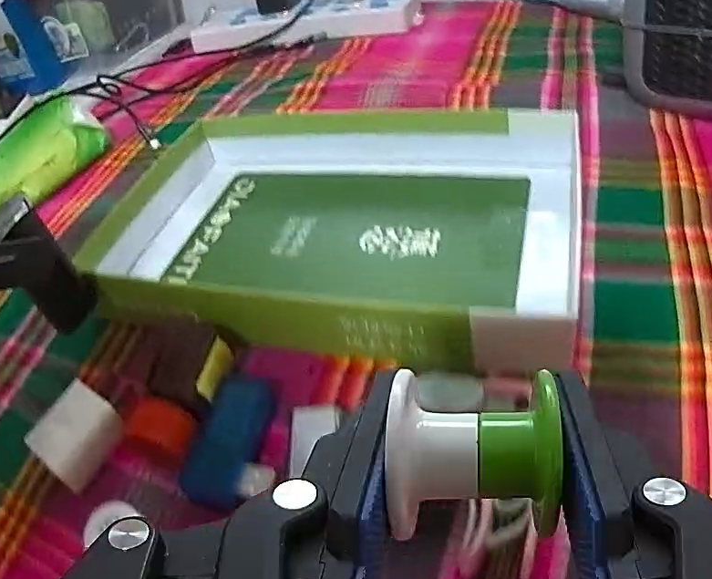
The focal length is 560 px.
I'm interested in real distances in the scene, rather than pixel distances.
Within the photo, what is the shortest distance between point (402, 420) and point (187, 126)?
15.61 inches

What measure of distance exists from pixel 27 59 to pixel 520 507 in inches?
29.03

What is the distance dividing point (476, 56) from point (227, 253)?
0.277m

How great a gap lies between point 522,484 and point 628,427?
11.2 centimetres

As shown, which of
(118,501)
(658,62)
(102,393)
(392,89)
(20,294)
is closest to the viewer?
(118,501)

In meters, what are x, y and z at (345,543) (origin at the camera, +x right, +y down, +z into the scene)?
(-0.003, 0.037, 0.076)

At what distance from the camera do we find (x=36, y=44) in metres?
0.597

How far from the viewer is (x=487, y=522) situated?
6.07 inches

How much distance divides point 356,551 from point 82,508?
181 millimetres

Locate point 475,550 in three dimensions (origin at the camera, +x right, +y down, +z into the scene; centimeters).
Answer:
(3.2, 7.7, 15.0)

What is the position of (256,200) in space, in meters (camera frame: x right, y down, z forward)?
(-0.060, -0.052, 0.328)

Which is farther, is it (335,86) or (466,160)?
(335,86)

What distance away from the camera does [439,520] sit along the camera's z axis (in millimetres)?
175

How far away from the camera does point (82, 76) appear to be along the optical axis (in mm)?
637

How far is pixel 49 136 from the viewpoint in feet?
1.323

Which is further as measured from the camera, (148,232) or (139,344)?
(148,232)

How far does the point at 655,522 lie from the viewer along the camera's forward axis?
0.068 meters

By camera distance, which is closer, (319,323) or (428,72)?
(319,323)

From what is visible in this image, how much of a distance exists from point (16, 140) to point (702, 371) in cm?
49.7

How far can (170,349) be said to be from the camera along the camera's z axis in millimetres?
218

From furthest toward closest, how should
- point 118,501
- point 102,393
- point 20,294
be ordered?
1. point 20,294
2. point 102,393
3. point 118,501

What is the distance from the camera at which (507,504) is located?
16.1 centimetres

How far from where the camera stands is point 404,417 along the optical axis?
0.098 metres
